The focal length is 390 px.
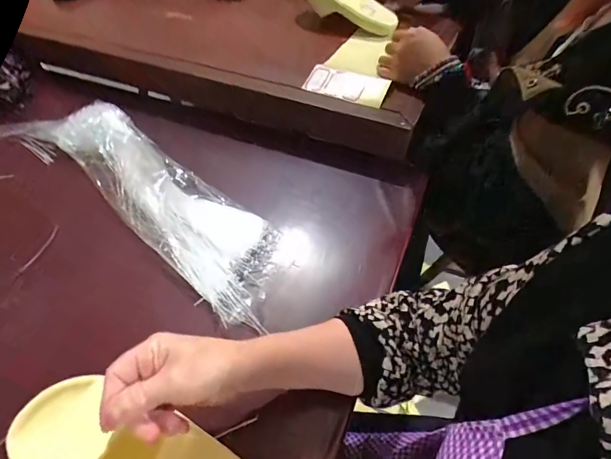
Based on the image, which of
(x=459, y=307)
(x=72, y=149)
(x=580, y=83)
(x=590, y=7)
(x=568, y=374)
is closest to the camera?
(x=568, y=374)

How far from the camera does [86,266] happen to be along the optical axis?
1.718 ft

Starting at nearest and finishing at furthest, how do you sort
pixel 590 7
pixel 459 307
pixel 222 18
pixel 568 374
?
pixel 568 374
pixel 459 307
pixel 590 7
pixel 222 18

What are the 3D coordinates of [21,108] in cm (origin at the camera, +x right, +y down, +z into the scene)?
(-56.0, -23.8, 75.8)

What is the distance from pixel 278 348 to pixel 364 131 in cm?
39.8

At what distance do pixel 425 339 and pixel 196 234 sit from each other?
316 mm

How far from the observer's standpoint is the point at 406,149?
0.64 m

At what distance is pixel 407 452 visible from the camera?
1.630ft

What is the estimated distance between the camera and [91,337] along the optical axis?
501 mm

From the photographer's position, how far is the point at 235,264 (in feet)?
1.63

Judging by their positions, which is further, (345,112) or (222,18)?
(222,18)

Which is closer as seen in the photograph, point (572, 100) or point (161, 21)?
point (572, 100)

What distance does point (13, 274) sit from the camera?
1.670 feet

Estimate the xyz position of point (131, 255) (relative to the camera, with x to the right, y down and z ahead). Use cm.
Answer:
(-23.7, 3.6, 52.3)

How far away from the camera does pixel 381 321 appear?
1.236ft

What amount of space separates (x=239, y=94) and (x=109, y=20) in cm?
59.4

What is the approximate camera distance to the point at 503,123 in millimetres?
555

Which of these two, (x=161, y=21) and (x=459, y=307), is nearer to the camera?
(x=459, y=307)

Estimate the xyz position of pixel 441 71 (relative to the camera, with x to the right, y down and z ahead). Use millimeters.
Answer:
(215, -250, 610)

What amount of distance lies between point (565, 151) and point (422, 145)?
0.21 meters

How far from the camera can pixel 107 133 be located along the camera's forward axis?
0.63 m

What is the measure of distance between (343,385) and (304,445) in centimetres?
20.6

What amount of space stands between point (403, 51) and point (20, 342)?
2.223 feet
